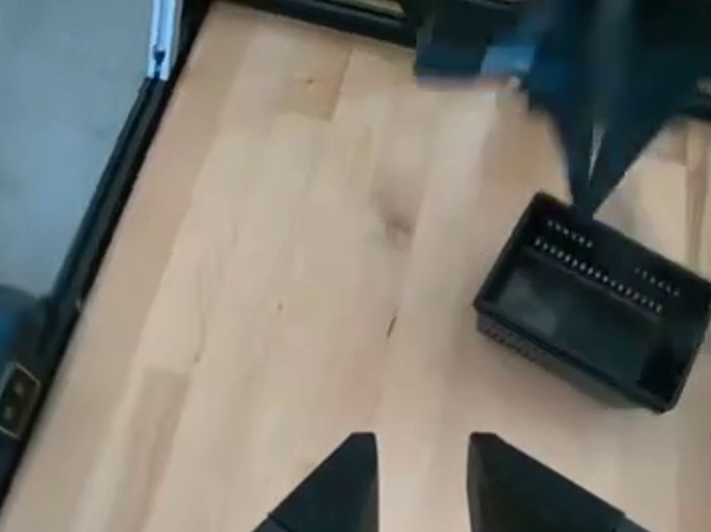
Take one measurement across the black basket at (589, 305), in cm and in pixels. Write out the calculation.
Physical span ~ 11.6 cm
Edge pixels: (562, 374), (634, 242)
Apparent span = sqrt((634 - 562)**2 + (374 - 242)**2) = 150 px
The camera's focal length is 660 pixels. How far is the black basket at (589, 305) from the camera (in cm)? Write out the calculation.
Distance from the camera = focal length * physical span / apparent span = 660 * 11.6 / 150 = 51.0 cm
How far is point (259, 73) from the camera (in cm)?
59.7
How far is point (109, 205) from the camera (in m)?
0.533
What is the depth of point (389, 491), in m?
0.476
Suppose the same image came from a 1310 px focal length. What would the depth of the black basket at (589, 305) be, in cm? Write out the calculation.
Distance from the camera = focal length * physical span / apparent span = 1310 * 11.6 / 150 = 101.3 cm
